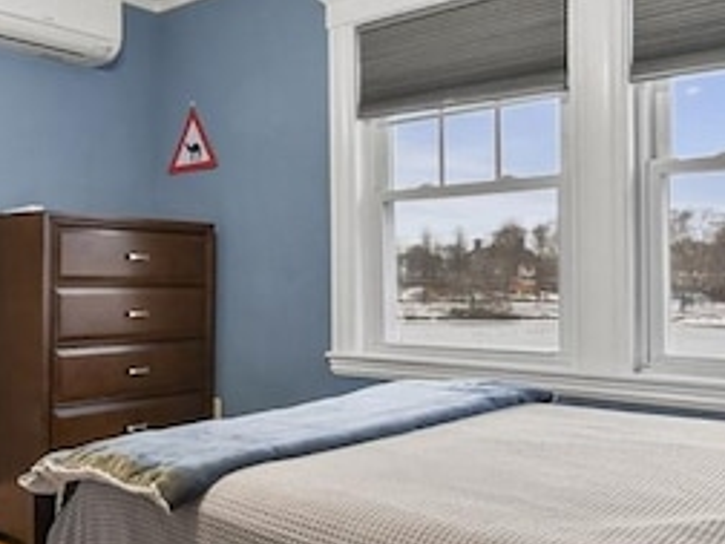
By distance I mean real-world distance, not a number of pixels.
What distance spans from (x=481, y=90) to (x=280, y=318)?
1235 millimetres

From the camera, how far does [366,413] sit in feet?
7.27

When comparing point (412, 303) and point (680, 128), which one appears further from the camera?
point (412, 303)

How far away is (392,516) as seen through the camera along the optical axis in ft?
4.61

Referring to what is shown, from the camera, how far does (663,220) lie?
2.97 metres

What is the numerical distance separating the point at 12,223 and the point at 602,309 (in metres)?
2.16

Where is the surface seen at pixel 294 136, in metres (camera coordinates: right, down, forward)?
(-0.30, -0.57, 3.68)

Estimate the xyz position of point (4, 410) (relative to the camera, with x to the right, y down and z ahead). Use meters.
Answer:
(-1.43, 0.55, 3.23)

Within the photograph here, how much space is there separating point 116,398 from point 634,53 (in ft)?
7.26

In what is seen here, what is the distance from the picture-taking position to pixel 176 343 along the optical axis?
12.0 ft

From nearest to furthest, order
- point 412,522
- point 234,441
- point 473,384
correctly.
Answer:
point 412,522, point 234,441, point 473,384

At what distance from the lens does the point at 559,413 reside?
2492mm

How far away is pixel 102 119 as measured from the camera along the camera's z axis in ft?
12.7

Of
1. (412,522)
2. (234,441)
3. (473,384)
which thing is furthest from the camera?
(473,384)

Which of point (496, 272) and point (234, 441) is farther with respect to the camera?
point (496, 272)

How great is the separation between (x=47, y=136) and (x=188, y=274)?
871 millimetres

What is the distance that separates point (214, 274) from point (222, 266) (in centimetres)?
6

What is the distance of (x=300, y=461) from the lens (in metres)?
1.73

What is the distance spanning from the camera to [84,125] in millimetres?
3782

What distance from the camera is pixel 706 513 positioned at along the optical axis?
1476 mm

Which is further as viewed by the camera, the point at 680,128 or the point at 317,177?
the point at 317,177

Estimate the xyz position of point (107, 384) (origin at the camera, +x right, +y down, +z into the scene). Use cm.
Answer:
(-102, 45, 331)

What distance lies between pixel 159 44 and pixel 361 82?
1201 millimetres
